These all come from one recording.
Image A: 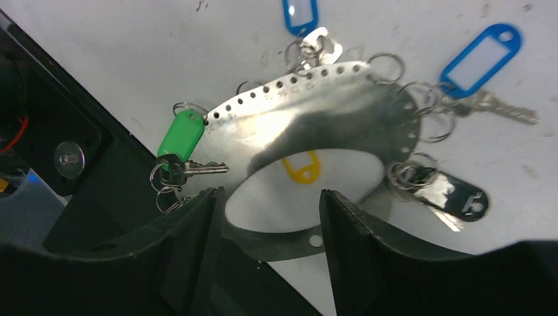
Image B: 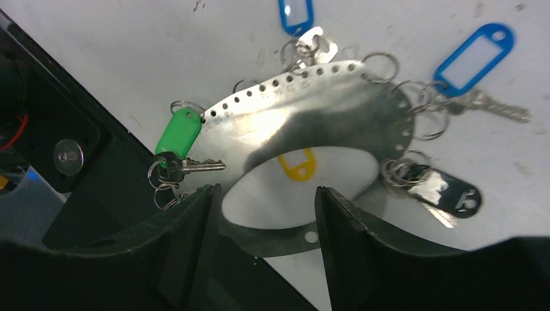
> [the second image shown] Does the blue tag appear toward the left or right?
right
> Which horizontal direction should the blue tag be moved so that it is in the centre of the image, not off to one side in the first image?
left
